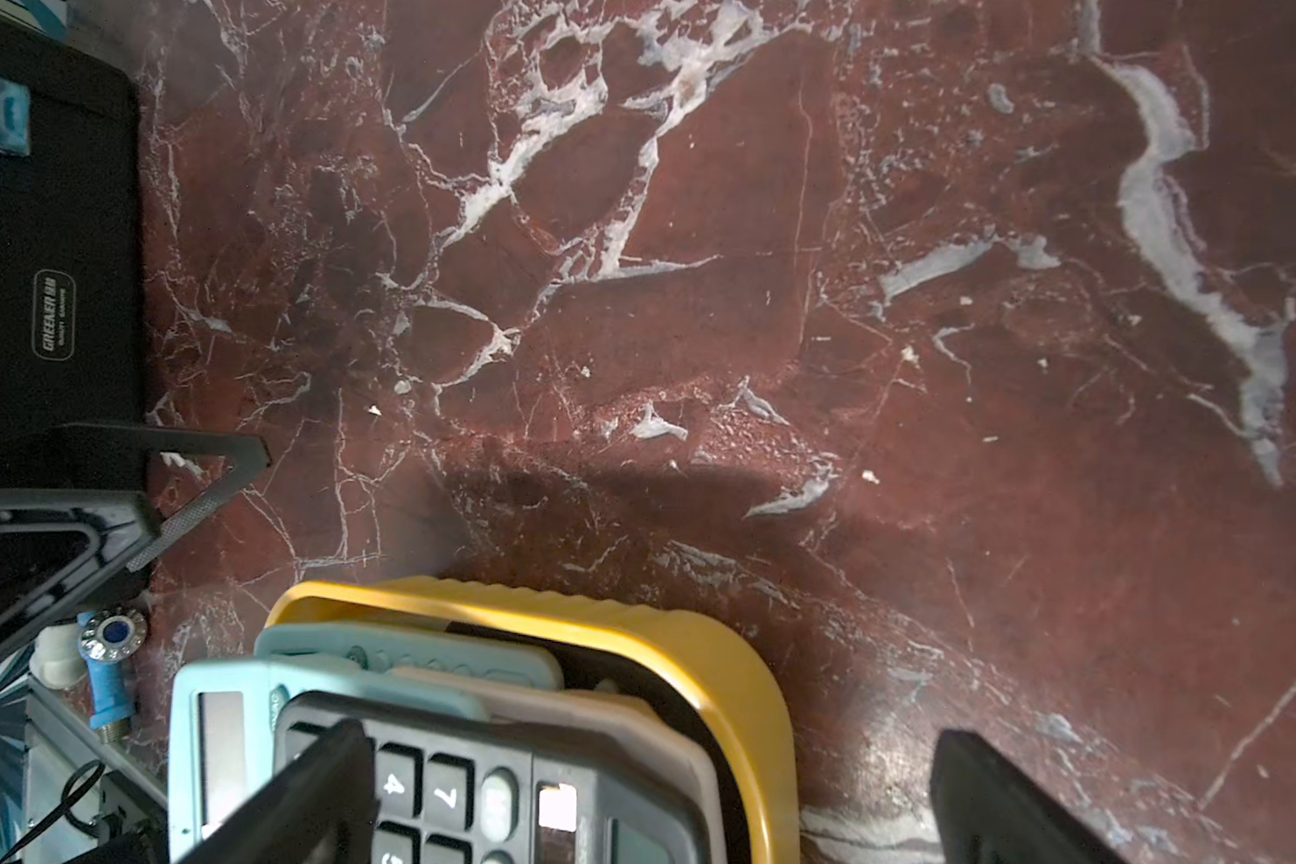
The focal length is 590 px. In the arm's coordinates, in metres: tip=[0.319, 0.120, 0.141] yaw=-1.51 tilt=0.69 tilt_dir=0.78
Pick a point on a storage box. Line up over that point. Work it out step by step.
Storage box: pixel (733, 684)
Spot straight below the gripper: (827, 593)
Offset right in the image ≈ -0.018 m
Offset up in the image ≈ -0.018 m
Image right, in the arm's axes = (cos(yaw), sin(yaw)) = (cos(-1.51), sin(-1.51)) = (0.061, -0.998)
Image up, in the arm's axes = (-sin(yaw), cos(yaw)) = (0.998, 0.061)
Move = offset right × image right + offset up × image up = -0.018 × (0.061, -0.998) + (-0.018) × (0.998, 0.061) = (-0.019, 0.017) m
Goal = tip + move = (0.319, 0.120) + (-0.019, 0.017) = (0.300, 0.137) m
Distance to move = √((-0.019)² + 0.017²) = 0.025 m
Lined up already (within 0.02 m)? 0.025 ≥ 0.02, so no
